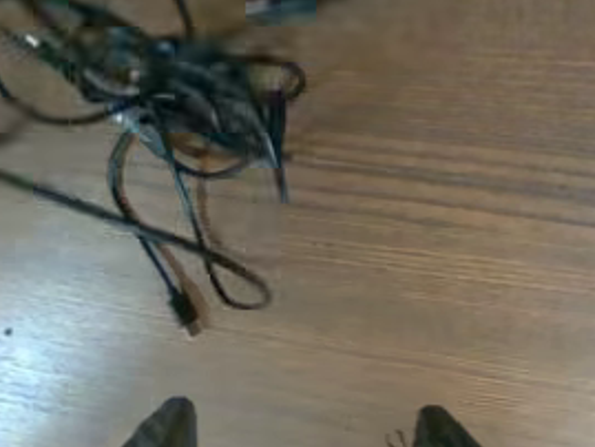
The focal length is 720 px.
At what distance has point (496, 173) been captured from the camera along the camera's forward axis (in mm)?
303

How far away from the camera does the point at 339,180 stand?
328mm

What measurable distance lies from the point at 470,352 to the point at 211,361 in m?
0.132

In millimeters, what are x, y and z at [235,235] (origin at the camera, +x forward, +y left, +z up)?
(353, 30, -5)

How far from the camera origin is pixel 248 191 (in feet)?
1.133

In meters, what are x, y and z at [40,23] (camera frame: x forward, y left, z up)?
(0.364, 0.131, 0.103)

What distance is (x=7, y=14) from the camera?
370 mm

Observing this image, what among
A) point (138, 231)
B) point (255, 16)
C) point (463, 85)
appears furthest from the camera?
point (138, 231)

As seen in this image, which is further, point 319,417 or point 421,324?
point 319,417

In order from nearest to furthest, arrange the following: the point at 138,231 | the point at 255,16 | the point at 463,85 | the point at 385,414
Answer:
the point at 463,85, the point at 255,16, the point at 385,414, the point at 138,231

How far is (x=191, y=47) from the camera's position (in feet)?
1.108

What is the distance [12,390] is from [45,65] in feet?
0.633

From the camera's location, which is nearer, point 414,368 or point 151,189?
point 414,368

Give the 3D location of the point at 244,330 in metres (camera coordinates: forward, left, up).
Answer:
(0.365, 0.026, -0.053)

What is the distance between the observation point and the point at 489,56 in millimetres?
292

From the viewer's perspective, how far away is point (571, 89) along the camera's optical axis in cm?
28.4

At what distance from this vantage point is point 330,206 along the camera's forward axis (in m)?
0.333

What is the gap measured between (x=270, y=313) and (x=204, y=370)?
2.07 inches

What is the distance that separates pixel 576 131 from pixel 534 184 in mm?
28

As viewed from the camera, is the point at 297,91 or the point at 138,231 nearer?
the point at 297,91

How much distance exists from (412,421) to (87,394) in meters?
0.184

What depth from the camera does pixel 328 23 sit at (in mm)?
312

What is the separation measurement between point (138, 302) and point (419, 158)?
0.554ft
